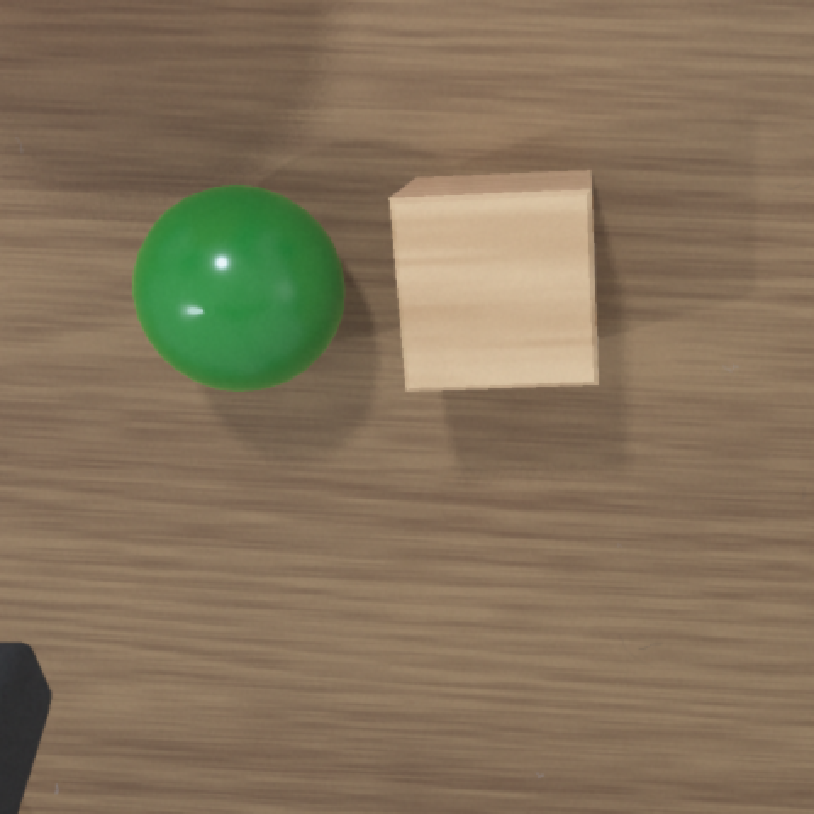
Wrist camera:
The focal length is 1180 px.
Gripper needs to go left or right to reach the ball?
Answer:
left
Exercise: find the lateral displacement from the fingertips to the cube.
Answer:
0.3 inches left
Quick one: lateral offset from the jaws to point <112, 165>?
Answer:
3.7 inches left
